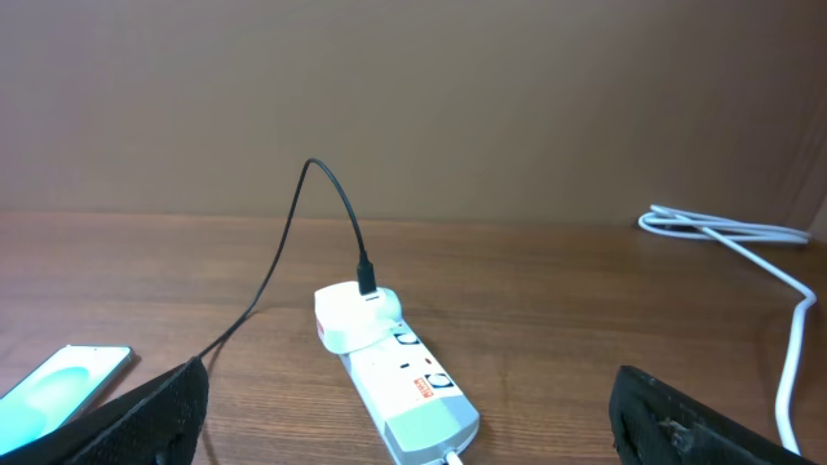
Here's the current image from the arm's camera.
Aim at the phone image vertical direction: Down.
the phone lateral offset from jaws: Left: 277 millimeters.
gripper advance to level with the phone: 162 millimeters.
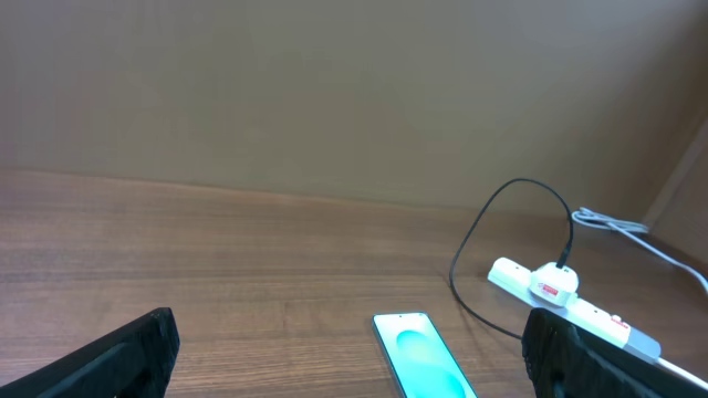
Aim at the phone image vertical direction: Down.
the phone lateral offset from jaws: Right: 70 millimeters.
gripper advance to level with the phone: 160 millimeters.
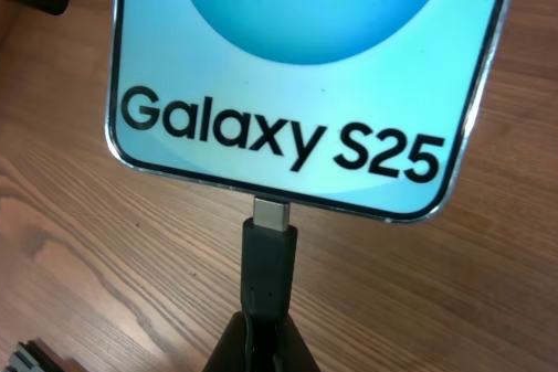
Aim at the phone image vertical direction: Up.
the phone lateral offset from jaws: Right: 7 millimeters.
